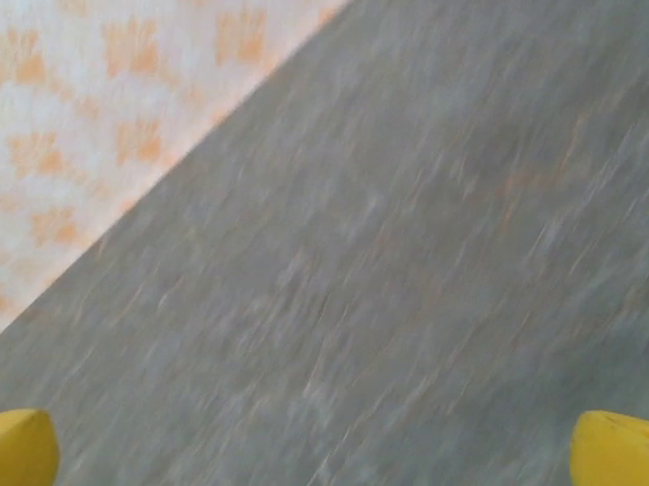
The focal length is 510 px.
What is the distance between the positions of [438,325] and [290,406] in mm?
99

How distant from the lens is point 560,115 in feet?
0.871

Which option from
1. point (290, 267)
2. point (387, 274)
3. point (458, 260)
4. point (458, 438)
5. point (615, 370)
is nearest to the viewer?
point (615, 370)

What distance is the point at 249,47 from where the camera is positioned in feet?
1.525

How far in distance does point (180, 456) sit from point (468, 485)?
0.637 ft

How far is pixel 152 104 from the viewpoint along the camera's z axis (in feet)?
1.563

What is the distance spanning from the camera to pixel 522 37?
0.304 metres

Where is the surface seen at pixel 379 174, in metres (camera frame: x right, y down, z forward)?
(0.035, -0.043, 0.328)

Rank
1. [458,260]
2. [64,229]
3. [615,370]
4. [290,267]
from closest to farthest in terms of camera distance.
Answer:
[615,370]
[458,260]
[290,267]
[64,229]

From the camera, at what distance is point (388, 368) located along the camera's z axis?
0.263 m

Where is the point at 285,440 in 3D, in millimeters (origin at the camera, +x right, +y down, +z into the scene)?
(-22, 110, 283)

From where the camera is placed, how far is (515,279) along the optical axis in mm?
243

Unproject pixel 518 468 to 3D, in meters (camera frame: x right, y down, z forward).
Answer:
(0.078, 0.091, 0.208)

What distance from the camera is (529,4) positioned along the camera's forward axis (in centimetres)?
31.3

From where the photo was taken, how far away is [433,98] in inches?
12.89

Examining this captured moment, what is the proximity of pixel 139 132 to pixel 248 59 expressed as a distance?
12.8 cm

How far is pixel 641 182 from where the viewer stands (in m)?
0.227

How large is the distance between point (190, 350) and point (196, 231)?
109mm

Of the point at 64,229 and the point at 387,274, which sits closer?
the point at 387,274

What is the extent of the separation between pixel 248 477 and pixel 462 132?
23.3 cm

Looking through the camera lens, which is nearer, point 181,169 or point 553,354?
point 553,354

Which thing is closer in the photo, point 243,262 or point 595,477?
point 595,477

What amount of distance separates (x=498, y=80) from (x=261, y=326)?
21.0 cm
